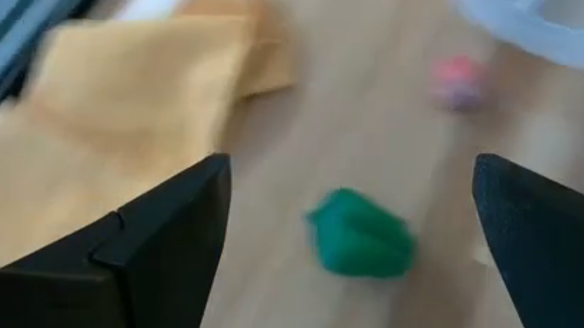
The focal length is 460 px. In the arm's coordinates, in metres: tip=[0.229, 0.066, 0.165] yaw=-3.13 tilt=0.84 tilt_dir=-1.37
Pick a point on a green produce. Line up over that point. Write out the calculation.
Green produce: at (360, 233)
Spot straight below the gripper: (401, 262)
Gap right in the image ≈ -0.019 m
Gap up in the image ≈ 0.014 m
Image right, in the arm's axes = (cos(yaw), sin(yaw)) = (cos(-3.13), sin(-3.13)) = (-1.000, -0.012)
Image up, in the arm's axes = (-sin(yaw), cos(yaw)) = (0.012, -1.000)
Move = gap right * image right + gap up * image up = -0.019 * (-1.000, -0.012) + 0.014 * (0.012, -1.000) = (0.019, -0.014) m
New position = tip + move = (0.229, 0.066) + (0.019, -0.014) = (0.248, 0.052) m
Distance to move = sqrt(0.019^2 + (-0.014)^2) = 0.024 m
Lined up before moving (within 0.02 m)? 0.024 >= 0.02, so no
